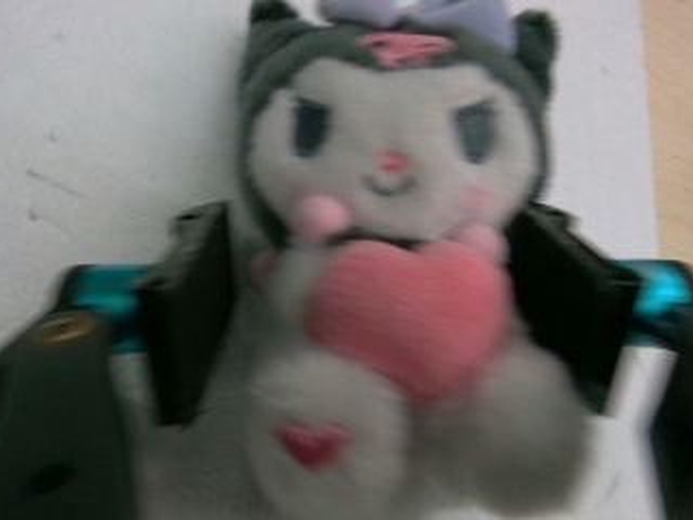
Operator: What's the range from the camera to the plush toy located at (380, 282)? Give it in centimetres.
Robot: 7.1 centimetres.
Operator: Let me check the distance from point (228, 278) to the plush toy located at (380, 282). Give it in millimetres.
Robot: 35 millimetres.
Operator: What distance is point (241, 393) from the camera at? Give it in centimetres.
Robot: 9.4 centimetres.
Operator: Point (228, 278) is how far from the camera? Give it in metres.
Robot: 0.092 metres.
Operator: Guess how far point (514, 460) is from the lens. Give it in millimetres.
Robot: 59 millimetres.
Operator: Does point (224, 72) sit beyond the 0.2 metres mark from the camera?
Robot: No.
